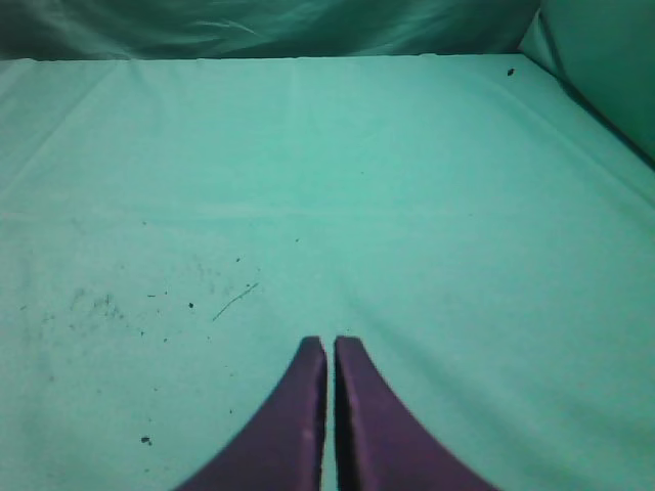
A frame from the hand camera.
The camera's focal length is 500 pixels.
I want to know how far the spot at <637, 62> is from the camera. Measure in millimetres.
437 mm
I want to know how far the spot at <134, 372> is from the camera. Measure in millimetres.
270 mm
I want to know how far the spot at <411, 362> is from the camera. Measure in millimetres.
271 mm
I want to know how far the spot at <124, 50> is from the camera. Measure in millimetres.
696 mm
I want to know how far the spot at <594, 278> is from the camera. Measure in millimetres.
317 mm
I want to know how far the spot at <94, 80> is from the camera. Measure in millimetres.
607 mm
